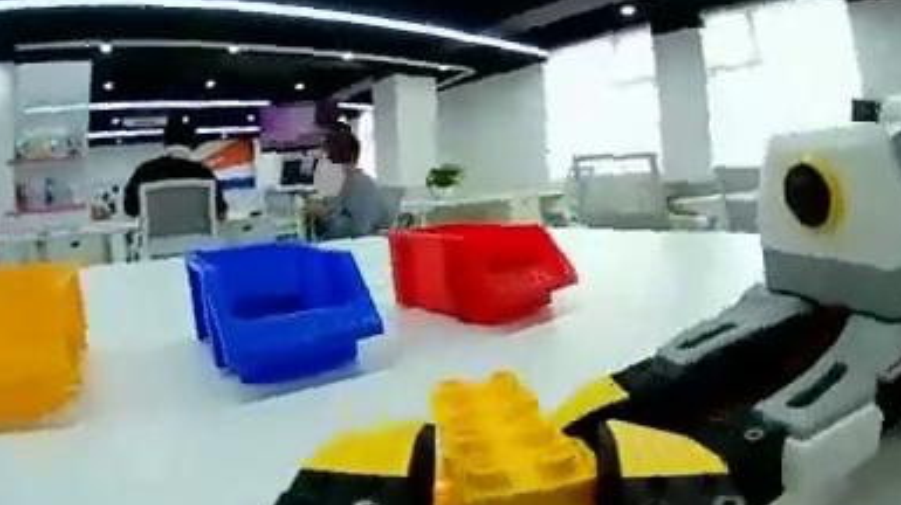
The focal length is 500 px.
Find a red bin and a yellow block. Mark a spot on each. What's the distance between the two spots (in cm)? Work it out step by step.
Red bin: pixel (471, 270), depth: about 41.3 cm
Yellow block: pixel (523, 480), depth: about 9.4 cm
Gap in the image plane: about 2.8 cm
Depth gap = 41.3 - 9.4 = 31.9 cm
Total distance = sqrt(gap in the image plane^2 + depth gap^2) = sqrt(2.8^2 + 31.9^2) = 32.0 cm
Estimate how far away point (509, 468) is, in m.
0.098
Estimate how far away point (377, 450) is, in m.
0.090
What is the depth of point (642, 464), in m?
0.084
